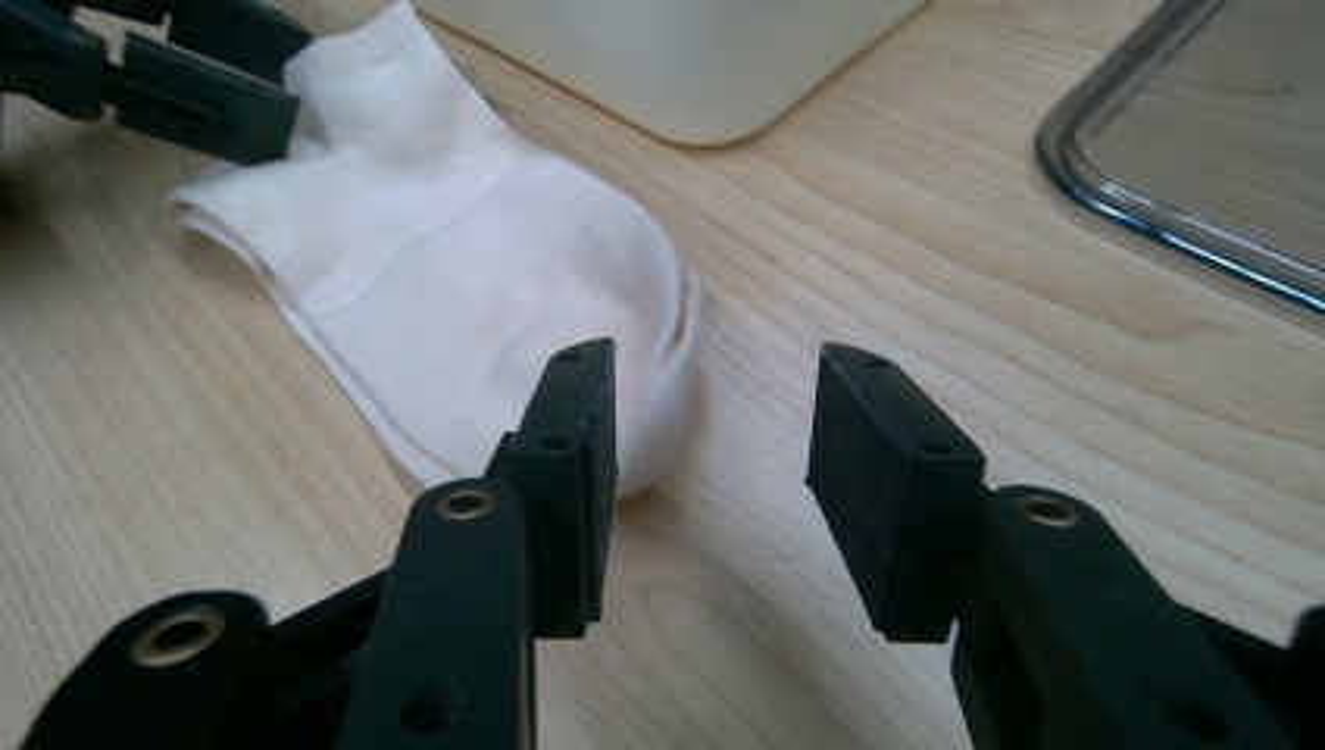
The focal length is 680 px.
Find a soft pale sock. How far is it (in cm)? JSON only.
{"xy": [448, 254], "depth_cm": 17.4}
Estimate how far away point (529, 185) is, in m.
0.171
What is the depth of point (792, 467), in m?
0.144
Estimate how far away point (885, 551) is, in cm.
7.7
